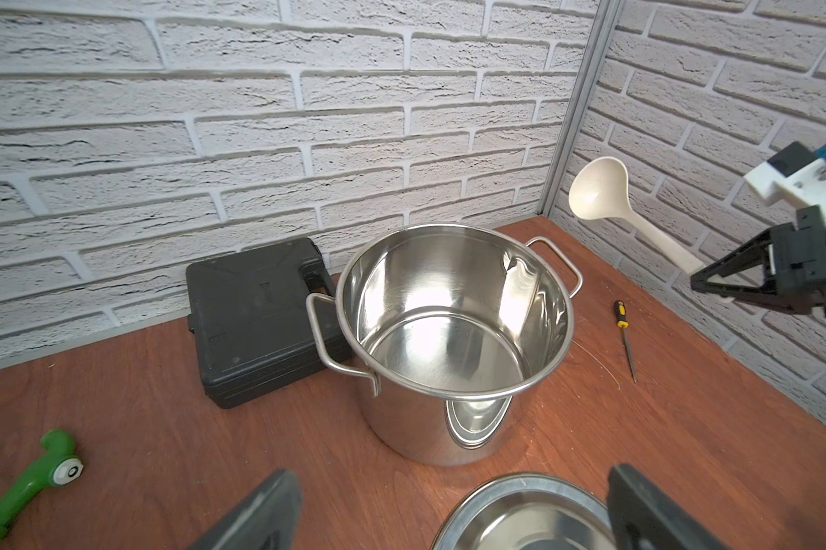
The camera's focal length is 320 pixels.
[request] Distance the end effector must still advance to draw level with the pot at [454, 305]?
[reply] 397 mm from the fingertips.
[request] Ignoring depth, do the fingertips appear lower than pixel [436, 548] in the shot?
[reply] No.
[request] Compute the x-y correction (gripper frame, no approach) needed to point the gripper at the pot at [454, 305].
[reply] You'd move 1 mm to the left and 165 mm down.
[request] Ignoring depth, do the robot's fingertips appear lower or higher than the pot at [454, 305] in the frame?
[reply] In the frame, the robot's fingertips appear lower than the pot at [454, 305].
